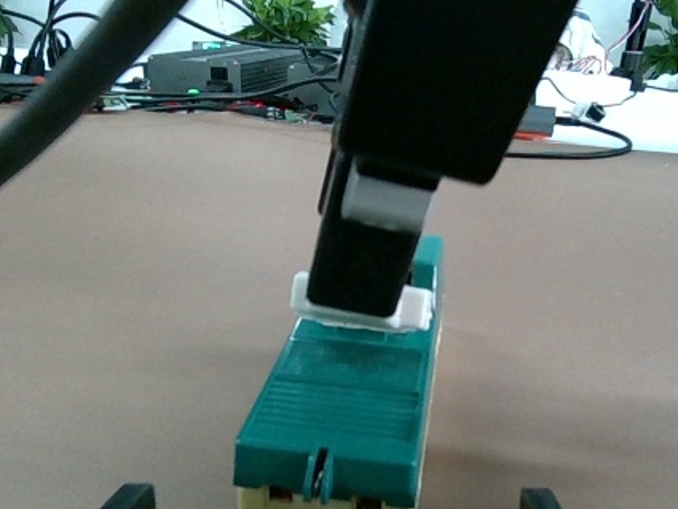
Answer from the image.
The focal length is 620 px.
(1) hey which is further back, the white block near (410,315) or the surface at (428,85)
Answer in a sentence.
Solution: In this photo, of the white block near (410,315) and the surface at (428,85), the more distant one is the white block near (410,315).
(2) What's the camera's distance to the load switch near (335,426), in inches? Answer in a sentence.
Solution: In this image, the depth of the load switch near (335,426) is roughly 5.9 in.
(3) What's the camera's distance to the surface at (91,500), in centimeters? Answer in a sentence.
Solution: The z-distance from the camera to the surface at (91,500) is 16.7 cm.
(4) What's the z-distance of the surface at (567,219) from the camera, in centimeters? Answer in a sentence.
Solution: The distance from the camera to the surface at (567,219) is 39.2 cm.
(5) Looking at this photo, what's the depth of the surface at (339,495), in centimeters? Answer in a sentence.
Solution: The range from the camera to the surface at (339,495) is 14.3 cm.
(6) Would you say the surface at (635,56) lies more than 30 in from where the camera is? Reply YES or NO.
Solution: YES
